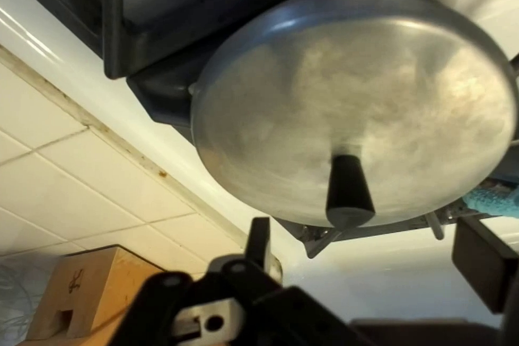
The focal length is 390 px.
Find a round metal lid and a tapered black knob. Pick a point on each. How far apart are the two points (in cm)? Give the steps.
Round metal lid: pixel (401, 98), depth ≈ 16.0 cm
Tapered black knob: pixel (349, 188), depth ≈ 17.6 cm
Difference across the image ≈ 4.2 cm
Depth difference = 17.6 - 16.0 = 1.6 cm
Distance = √(difference across the image² + depth difference²) = √(4.2² + 1.6²) = 4.5 cm
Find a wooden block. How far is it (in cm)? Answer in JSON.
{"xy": [84, 294], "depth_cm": 37.5}
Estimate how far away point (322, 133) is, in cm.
18.0
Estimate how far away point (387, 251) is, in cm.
37.2
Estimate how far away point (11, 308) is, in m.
0.61
